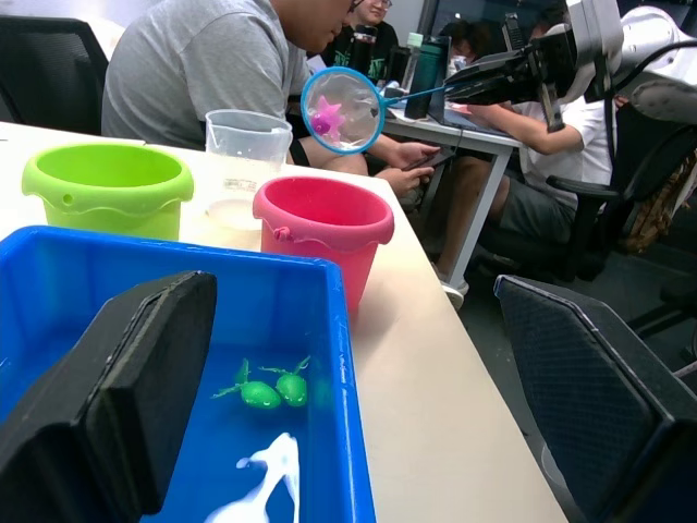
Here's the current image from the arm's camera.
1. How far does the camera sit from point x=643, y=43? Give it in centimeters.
35.6 cm
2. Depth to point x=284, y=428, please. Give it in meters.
0.242 m
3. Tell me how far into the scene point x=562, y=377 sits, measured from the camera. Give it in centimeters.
7.2 cm
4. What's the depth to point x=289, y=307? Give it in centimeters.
27.5 cm
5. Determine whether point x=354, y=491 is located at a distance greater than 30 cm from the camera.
no
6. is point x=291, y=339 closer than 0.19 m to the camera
no
